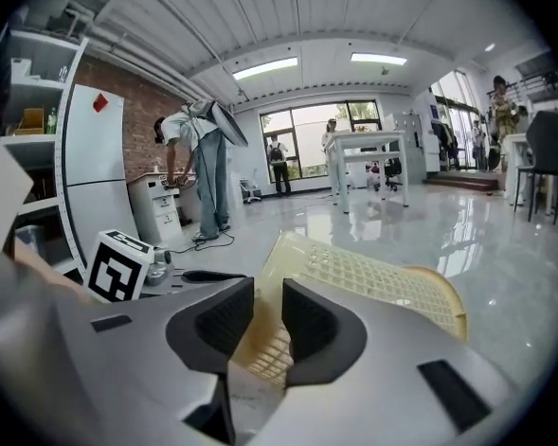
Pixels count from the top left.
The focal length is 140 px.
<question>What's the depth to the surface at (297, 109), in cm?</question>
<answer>Around 344.6 cm</answer>
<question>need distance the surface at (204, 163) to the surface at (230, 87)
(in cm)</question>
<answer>Around 310.8 cm</answer>
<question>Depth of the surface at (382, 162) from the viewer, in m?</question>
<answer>Around 1.536 m</answer>
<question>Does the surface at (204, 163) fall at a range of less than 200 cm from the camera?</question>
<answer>Yes</answer>
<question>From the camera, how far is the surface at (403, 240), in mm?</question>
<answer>Around 684 mm</answer>
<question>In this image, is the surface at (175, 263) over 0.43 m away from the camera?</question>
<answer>Yes</answer>
